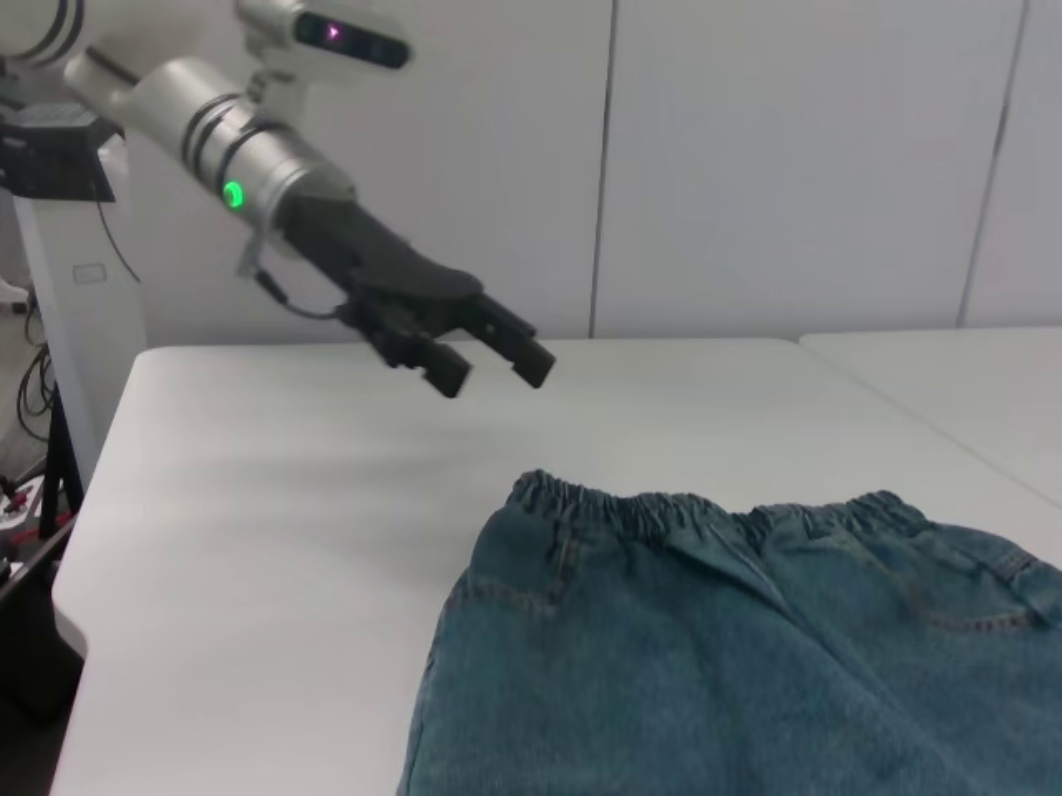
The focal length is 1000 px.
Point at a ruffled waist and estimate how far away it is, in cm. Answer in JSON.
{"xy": [697, 516], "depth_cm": 54.5}
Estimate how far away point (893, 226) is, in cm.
94.2
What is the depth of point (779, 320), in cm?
96.3
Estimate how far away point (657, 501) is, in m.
0.56
